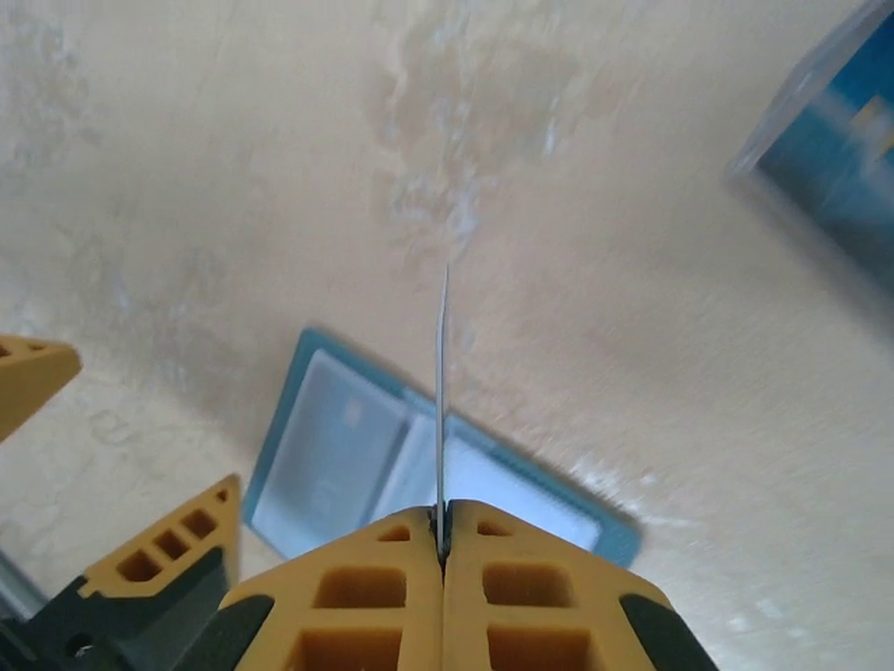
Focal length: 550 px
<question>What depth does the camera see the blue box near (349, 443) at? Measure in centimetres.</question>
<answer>22.9 cm</answer>
